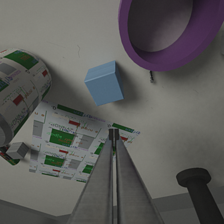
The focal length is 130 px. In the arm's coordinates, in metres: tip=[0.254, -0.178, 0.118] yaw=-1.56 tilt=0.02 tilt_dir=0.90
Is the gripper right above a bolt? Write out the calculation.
Bolt: at (151, 77)
Where the gripper would land: (114, 89)
Gap right in the image ≈ 0.055 m
Gap up in the image ≈ 0.021 m
Image right, in the arm's axes = (cos(yaw), sin(yaw)) = (cos(-1.56), sin(-1.56)) = (0.011, -1.000)
Image up, in the arm's axes = (-sin(yaw), cos(yaw)) = (1.000, 0.011)
Move = gap right · image right + gap up · image up = 0.055 · (0.011, -1.000) + 0.021 · (1.000, 0.011) = (0.022, -0.055) m
Goal = tip + move = (0.254, -0.178) + (0.022, -0.055) = (0.276, -0.233) m
Length of the move = √(0.022² + (-0.055)²) = 0.059 m
Lined up (within 0.02 m)? 0.059 ≥ 0.02, so no
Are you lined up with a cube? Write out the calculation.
Cube: at (105, 83)
Where the gripper would land: (114, 89)
Gap right in the image ≈ -0.012 m
Gap up in the image ≈ 0.030 m
Image right, in the arm's axes = (cos(yaw), sin(yaw)) = (cos(-1.56), sin(-1.56)) = (0.011, -1.000)
Image up, in the arm's axes = (-sin(yaw), cos(yaw)) = (1.000, 0.011)
Move = gap right · image right + gap up · image up = -0.012 · (0.011, -1.000) + 0.030 · (1.000, 0.011) = (0.030, 0.012) m
Goal = tip + move = (0.254, -0.178) + (0.030, 0.012) = (0.284, -0.166) m
Length of the move = √(0.030² + 0.012²) = 0.032 m
Lined up (within 0.02 m)? 0.032 ≥ 0.02, so no
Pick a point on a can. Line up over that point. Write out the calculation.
Can: at (20, 89)
Where the gripper would land: (114, 89)
Gap right in the image ≈ -0.097 m
Gap up in the image ≈ 0.040 m
Image right, in the arm's axes = (cos(yaw), sin(yaw)) = (cos(-1.56), sin(-1.56)) = (0.011, -1.000)
Image up, in the arm's axes = (-sin(yaw), cos(yaw)) = (1.000, 0.011)
Move = gap right · image right + gap up · image up = -0.097 · (0.011, -1.000) + 0.040 · (1.000, 0.011) = (0.039, 0.097) m
Goal = tip + move = (0.254, -0.178) + (0.039, 0.097) = (0.293, -0.081) m
Length of the move = √(0.039² + 0.097²) = 0.105 m
Lined up before the move (within 0.02 m)? 0.105 ≥ 0.02, so no
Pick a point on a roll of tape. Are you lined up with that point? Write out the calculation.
Roll of tape: at (186, 44)
Where the gripper would land: (114, 89)
Gap right in the image ≈ 0.080 m
Gap up in the image ≈ 0.070 m
Image right, in the arm's axes = (cos(yaw), sin(yaw)) = (cos(-1.56), sin(-1.56)) = (0.011, -1.000)
Image up, in the arm's axes = (-sin(yaw), cos(yaw)) = (1.000, 0.011)
Move = gap right · image right + gap up · image up = 0.080 · (0.011, -1.000) + 0.070 · (1.000, 0.011) = (0.071, -0.079) m
Goal = tip + move = (0.254, -0.178) + (0.071, -0.079) = (0.325, -0.257) m
Length of the move = √(0.071² + (-0.079)²) = 0.106 m
Lined up (within 0.02 m)? 0.106 ≥ 0.02, so no
